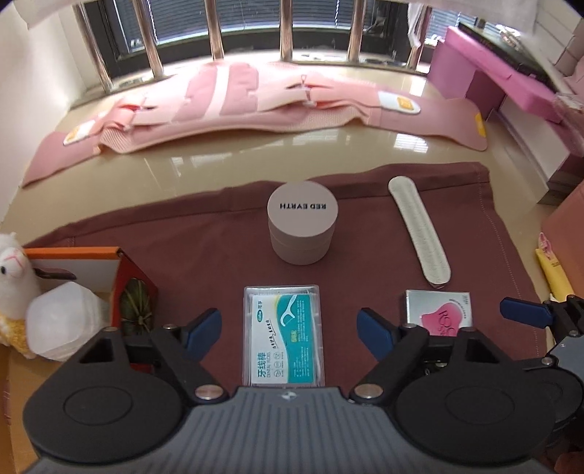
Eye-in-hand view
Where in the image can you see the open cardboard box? (x=73, y=252)
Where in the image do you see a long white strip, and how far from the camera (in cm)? (x=420, y=241), 24 cm
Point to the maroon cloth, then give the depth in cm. (x=204, y=255), 24 cm
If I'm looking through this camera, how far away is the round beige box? 20 cm
